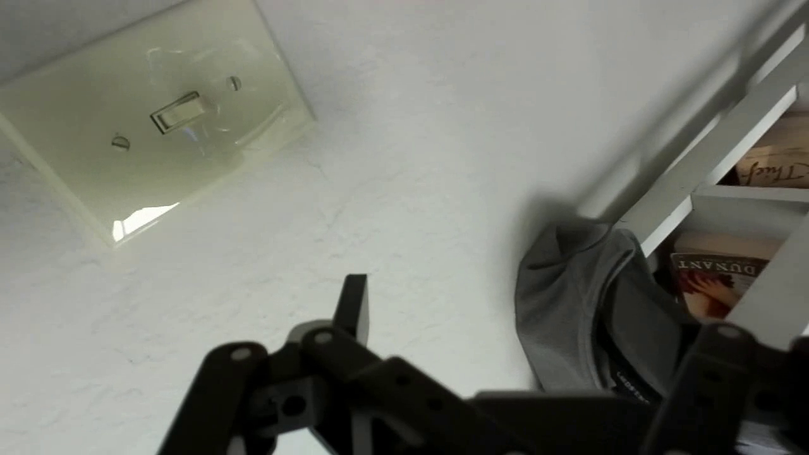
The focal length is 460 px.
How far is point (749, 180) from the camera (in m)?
0.539
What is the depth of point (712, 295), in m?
0.469
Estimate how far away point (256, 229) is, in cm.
26.5
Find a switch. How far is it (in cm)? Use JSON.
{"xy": [186, 108], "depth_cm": 22.8}
